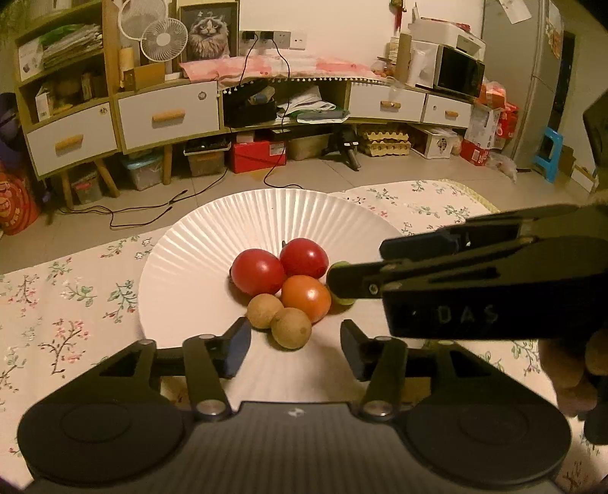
The distance from the camera to the spot at pixel x=525, y=183 is 55.9 inches.
Of the two, the spot at pixel x=446, y=248 and the spot at pixel x=276, y=164, the farther is the spot at pixel x=276, y=164.
The spot at pixel x=300, y=198 and the spot at pixel x=147, y=472 differ in depth, and the closer of them is the spot at pixel x=147, y=472.
As the crow flies, the spot at pixel x=446, y=248 to the spot at pixel x=300, y=198 is 6.0 inches.
The segment joining the spot at pixel x=377, y=139 and the spot at pixel x=357, y=321 has a length of 50.4 inches.
The z-distance from the camera to the spot at pixel x=377, y=139 is 49.2 inches.
From the lens, the spot at pixel x=357, y=321 is about 7.6 inches away.
The Euclidean distance from the spot at pixel x=525, y=183 to the spot at pixel x=276, y=164 measures 66.9 inches.
